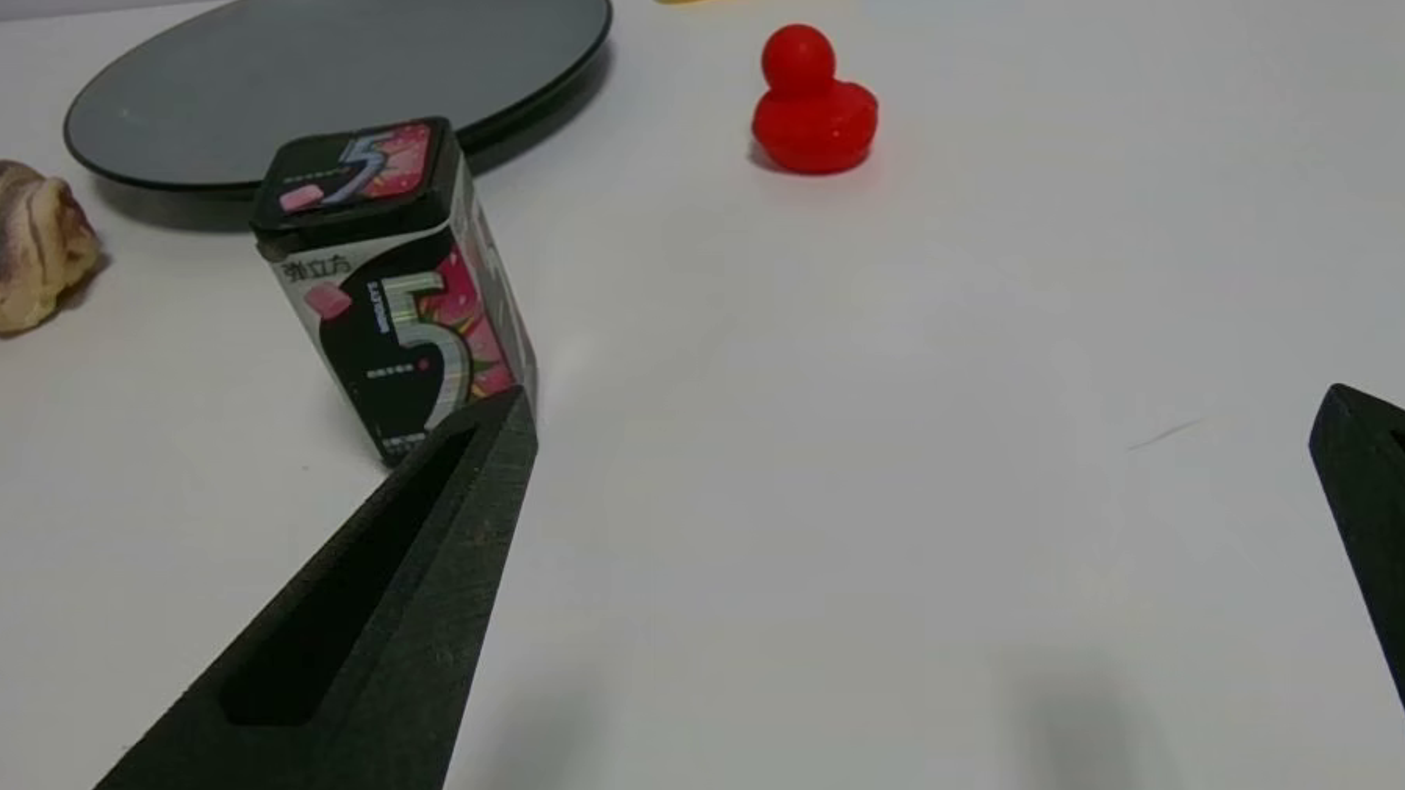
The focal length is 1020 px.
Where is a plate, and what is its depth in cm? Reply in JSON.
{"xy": [459, 35], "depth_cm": 50.1}
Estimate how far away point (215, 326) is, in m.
0.35
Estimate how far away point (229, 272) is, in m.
0.38
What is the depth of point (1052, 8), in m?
0.50
